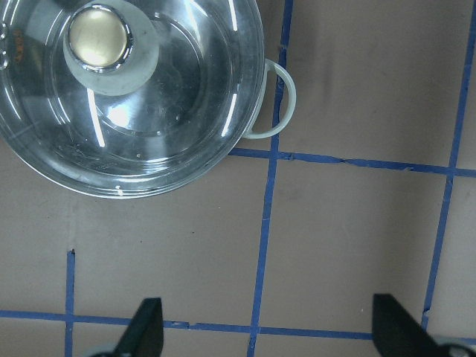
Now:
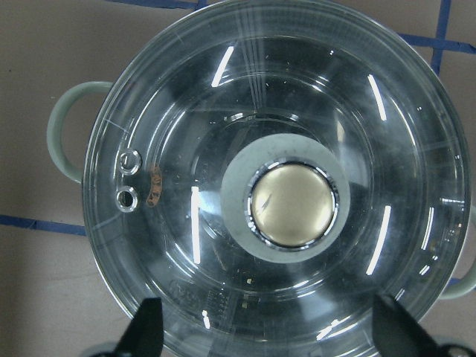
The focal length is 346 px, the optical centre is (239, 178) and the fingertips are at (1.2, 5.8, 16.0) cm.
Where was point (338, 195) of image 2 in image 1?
[133, 40]
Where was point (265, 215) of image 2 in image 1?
[76, 41]
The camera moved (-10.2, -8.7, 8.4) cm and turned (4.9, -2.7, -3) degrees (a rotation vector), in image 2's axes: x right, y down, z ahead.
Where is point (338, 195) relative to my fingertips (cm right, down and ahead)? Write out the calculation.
Same point in image 1: (133, 40)
Lens distortion: small
Corrected for the turn = (133, 40) rotated by (-4.9, 2.7, 3) degrees = (160, 70)
Shift in x = 160 - 338 = -178 px
Pixels from centre = 160 - 239 = -79 px
Depth = (focal length × move right - pixels from centre × move ahead) / shift = (346 × (-10.2) - (-79) × 8.4) / (-178) = (-3529.2 - (-663.6)) / (-178) = -2865.6 / (-178) = 16.1 cm
Right of the camera = (x - centre x) × depth / focal length = (338 - 239) × 16.1 / 346 = 4.6 cm
Down from the camera = (y - centre y) × depth / focal length = (195 - 178) × 16.1 / 346 = 0.8 cm
From the fingertips = (right, down, depth) - fingertips = (4.6, 0.8, 16.1) - (1.2, 5.8, 16.0) = (3.4, -5.0, 0.1) cm
Is that point where the fingertips would close? no
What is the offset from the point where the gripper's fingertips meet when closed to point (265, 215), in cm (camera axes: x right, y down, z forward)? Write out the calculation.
Same point in image 1: (76, 41)
Lens distortion: small
Corrected for the turn = (76, 41) rotated by (-4.9, 2.7, 3) degrees = (106, 69)
Shift in x = 106 - 265 = -159 px
Pixels from centre = 106 - 239 = -133 px
Depth = (focal length × move right - pixels from centre × move ahead) / shift = (346 × (-10.2) - (-133) × 8.4) / (-159) = (-3529.2 - (-1117.2)) / (-159) = -2412 / (-159) = 15.2 cm
Right of the camera = (x - centre x) × depth / focal length = (265 - 239) × 15.2 / 346 = 1.1 cm
Down from the camera = (y - centre y) × depth / focal length = (215 - 178) × 15.2 / 346 = 1.6 cm
From the fingertips = (right, down, depth) - fingertips = (1.1, 1.6, 15.2) - (1.2, 5.8, 16.0) = (-0.1, -4.2, -0.8) cm
Is that point where the fingertips would close? no
